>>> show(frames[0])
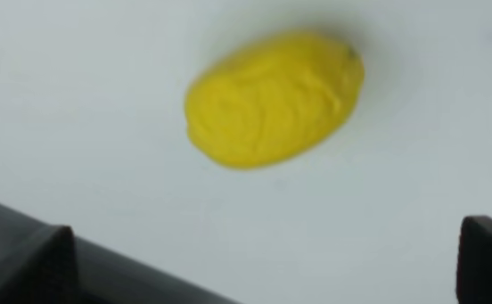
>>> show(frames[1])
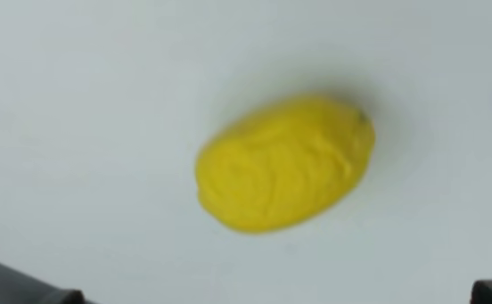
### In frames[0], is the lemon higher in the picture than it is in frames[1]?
yes

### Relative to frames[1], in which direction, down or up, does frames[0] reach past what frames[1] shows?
down

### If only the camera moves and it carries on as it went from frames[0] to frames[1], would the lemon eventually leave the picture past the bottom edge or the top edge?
the bottom edge

